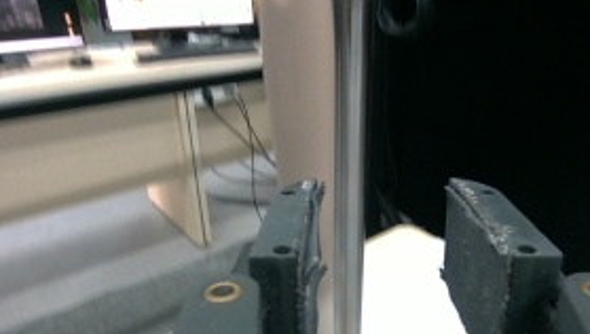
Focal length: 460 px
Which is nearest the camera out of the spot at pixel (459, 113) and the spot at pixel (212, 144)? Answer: The spot at pixel (459, 113)
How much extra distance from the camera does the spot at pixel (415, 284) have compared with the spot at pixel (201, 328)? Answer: 0.53 metres
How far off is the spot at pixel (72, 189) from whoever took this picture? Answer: 1.57 metres
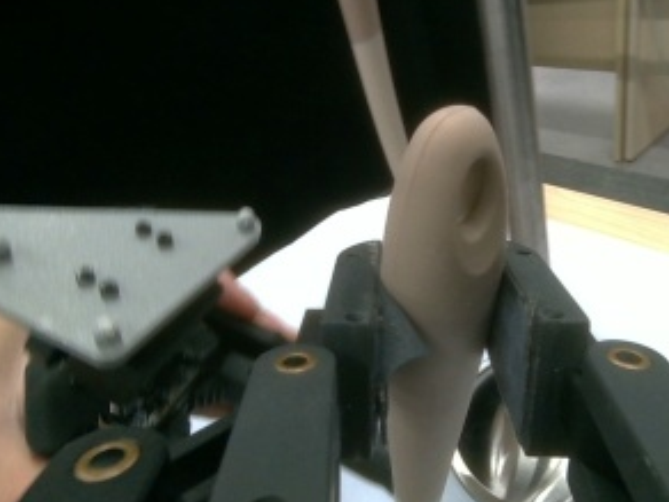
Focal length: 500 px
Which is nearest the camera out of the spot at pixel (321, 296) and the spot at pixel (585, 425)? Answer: The spot at pixel (585, 425)
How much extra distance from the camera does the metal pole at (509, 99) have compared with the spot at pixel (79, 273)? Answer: 0.06 metres
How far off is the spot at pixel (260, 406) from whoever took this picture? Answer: 0.06 metres
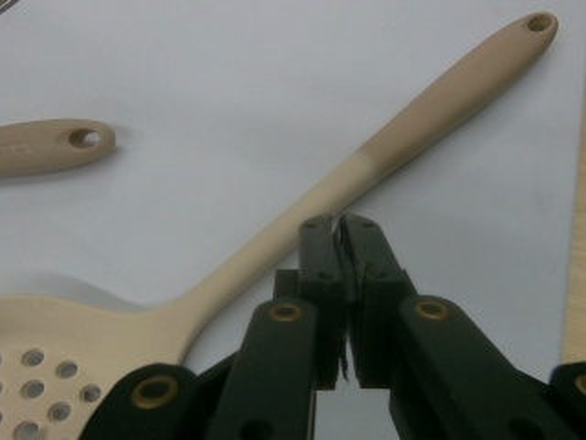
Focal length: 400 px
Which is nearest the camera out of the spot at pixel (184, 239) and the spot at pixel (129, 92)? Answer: The spot at pixel (184, 239)
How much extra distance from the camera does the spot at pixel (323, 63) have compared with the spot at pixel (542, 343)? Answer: 0.06 metres
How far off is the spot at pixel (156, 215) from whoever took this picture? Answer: 0.19 metres
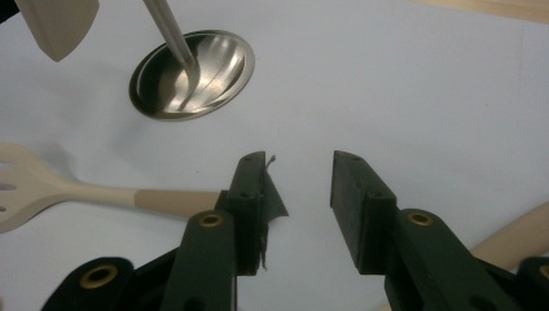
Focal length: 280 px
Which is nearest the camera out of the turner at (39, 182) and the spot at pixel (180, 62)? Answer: The turner at (39, 182)
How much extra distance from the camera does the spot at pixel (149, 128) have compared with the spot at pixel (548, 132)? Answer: 0.07 metres
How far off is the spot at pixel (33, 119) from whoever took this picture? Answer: 0.32 metres
